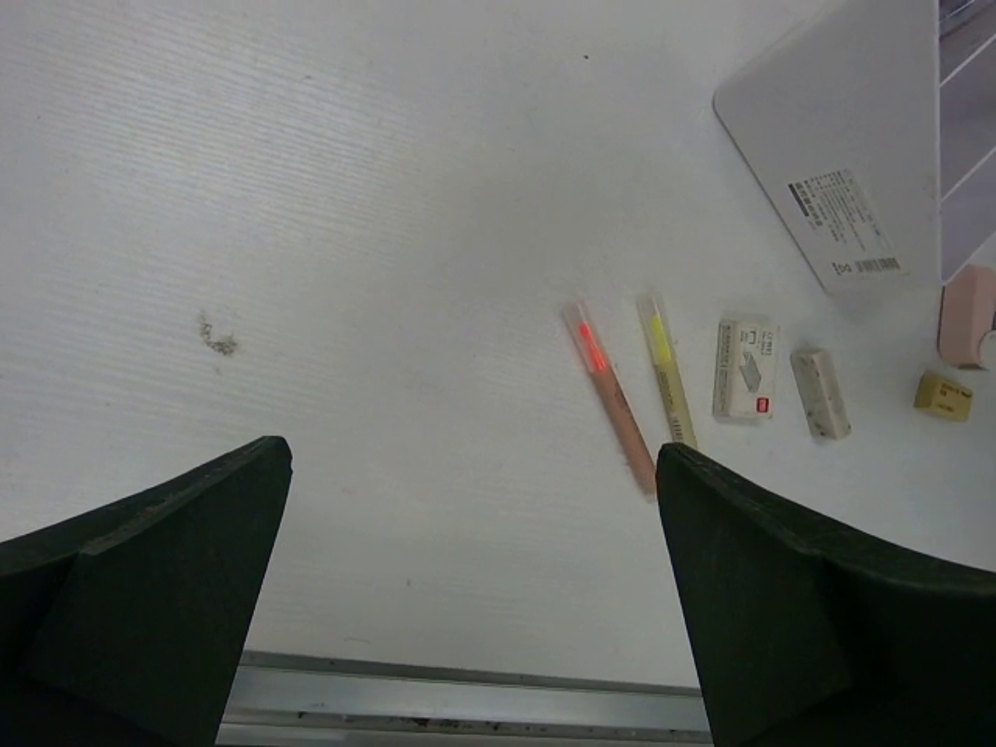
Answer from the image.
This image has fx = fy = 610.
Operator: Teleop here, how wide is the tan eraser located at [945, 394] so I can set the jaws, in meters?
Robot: Around 0.025 m, I'd say.
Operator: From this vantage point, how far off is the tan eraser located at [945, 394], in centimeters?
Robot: Roughly 38.2 cm.
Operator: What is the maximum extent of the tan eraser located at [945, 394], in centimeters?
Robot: My estimate is 3.8 cm.
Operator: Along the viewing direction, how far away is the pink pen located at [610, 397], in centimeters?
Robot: About 32.2 cm from the camera.
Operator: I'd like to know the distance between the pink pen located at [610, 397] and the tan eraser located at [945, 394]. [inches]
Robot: Somewhere around 9.2 in.
